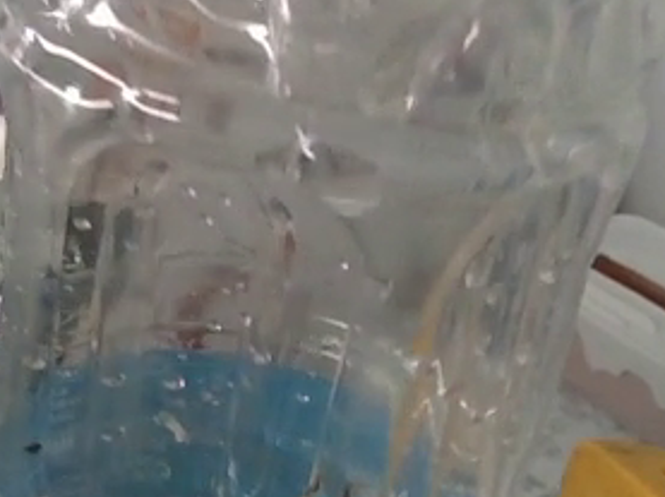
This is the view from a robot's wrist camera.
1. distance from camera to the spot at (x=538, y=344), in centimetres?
That's 8.5 cm.
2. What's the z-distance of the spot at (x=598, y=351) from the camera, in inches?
29.3 in from the camera.
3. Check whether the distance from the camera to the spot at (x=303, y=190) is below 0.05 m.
No.
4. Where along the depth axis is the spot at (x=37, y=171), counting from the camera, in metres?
Roughly 0.074 m.
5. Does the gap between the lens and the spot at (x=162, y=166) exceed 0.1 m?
No.
